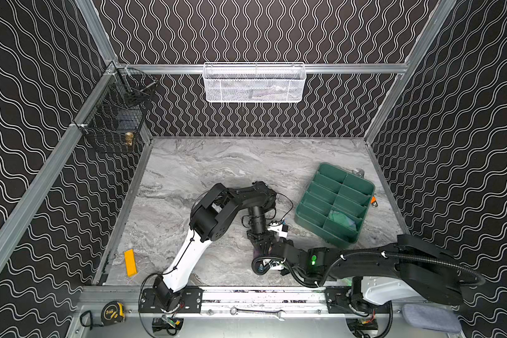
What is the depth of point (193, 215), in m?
0.609
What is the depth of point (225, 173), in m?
1.091
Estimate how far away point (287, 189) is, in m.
1.036
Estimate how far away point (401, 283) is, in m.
0.520
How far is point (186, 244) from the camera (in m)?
0.620
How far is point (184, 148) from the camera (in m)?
1.183
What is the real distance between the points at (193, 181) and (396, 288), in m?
0.828
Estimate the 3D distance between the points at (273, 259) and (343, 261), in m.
0.187
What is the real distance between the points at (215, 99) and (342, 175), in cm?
62.7
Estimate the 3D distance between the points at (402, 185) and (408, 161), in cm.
11.0
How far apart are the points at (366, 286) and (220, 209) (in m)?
0.573
